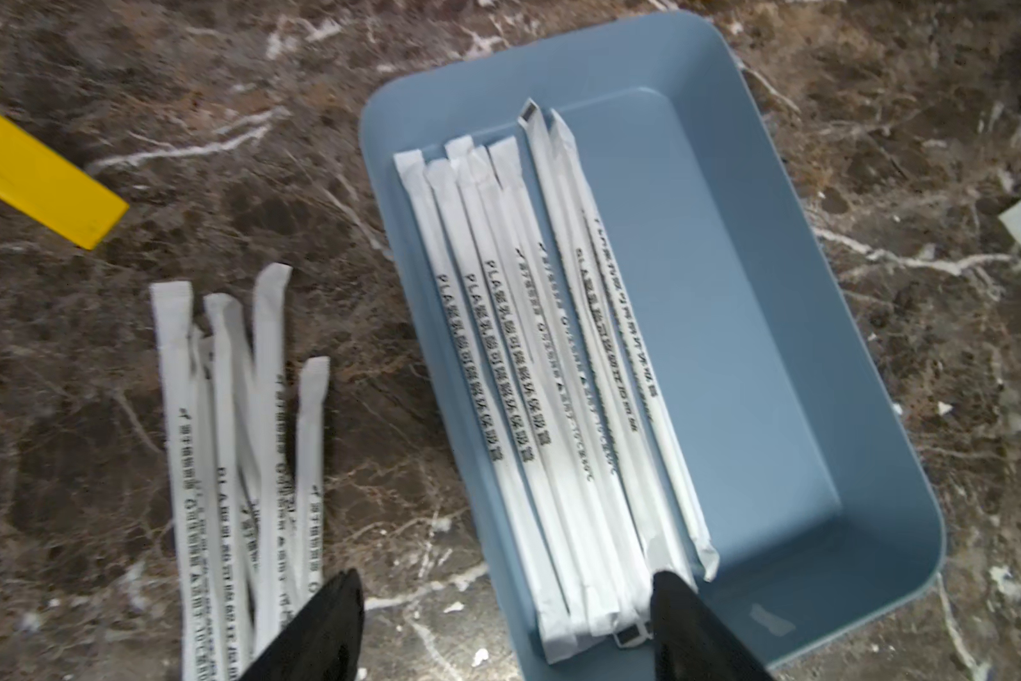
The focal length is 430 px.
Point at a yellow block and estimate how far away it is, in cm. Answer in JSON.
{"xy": [27, 173], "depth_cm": 19.5}
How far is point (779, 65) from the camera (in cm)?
26.4
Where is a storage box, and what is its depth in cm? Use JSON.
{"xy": [756, 346], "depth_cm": 22.9}
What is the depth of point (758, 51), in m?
0.27
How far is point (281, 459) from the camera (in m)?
0.19
